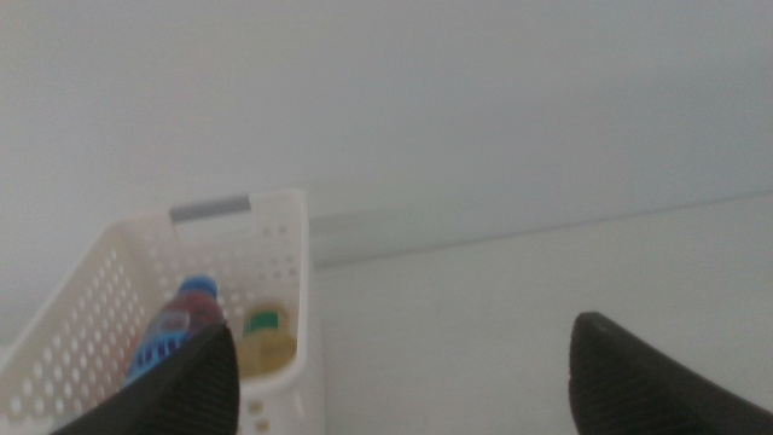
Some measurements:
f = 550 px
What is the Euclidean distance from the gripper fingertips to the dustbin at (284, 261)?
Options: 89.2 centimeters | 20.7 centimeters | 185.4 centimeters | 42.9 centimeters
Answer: 42.9 centimeters
